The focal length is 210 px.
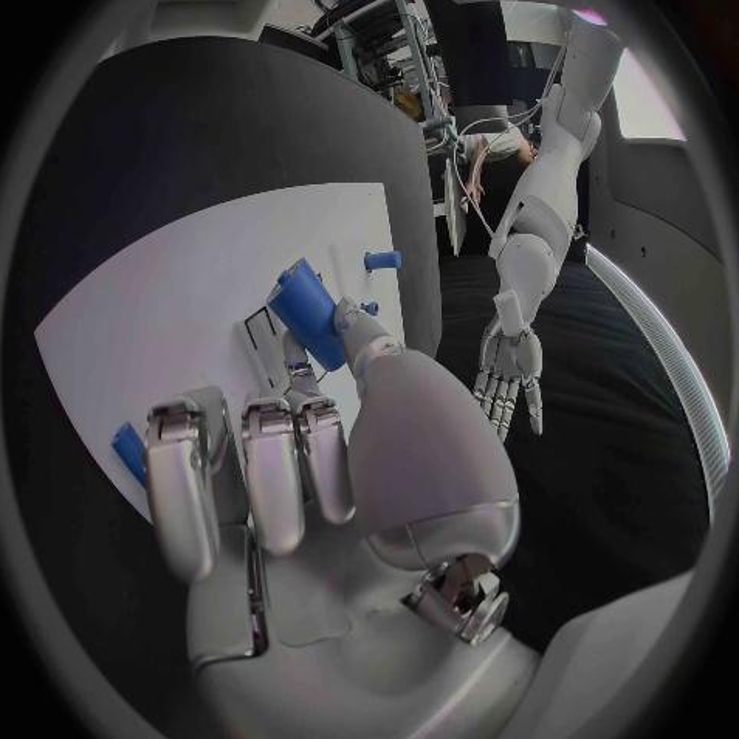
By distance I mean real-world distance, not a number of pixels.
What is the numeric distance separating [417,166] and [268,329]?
0.524 m

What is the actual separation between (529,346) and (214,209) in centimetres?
39.6

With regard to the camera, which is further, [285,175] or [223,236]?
[285,175]

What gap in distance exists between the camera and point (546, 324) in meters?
1.202

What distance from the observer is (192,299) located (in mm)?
95

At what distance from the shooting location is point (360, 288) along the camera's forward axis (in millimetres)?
242

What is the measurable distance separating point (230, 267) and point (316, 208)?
10.2cm

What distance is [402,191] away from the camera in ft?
1.155

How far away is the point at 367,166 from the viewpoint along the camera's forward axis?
24.5cm

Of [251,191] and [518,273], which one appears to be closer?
[251,191]

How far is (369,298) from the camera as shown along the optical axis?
0.865ft

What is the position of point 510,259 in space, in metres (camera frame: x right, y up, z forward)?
(0.193, 0.119, 0.231)

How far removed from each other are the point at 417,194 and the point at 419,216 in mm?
46

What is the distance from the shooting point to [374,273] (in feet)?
0.883

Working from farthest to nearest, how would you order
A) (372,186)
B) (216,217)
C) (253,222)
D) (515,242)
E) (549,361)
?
(549,361) → (372,186) → (515,242) → (253,222) → (216,217)

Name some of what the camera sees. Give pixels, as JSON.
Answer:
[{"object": "task board", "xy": [168, 321]}, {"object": "blue cylinder", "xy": [313, 312]}]

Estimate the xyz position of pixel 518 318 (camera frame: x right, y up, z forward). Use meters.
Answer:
(0.199, 0.054, 0.234)

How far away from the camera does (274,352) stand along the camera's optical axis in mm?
150
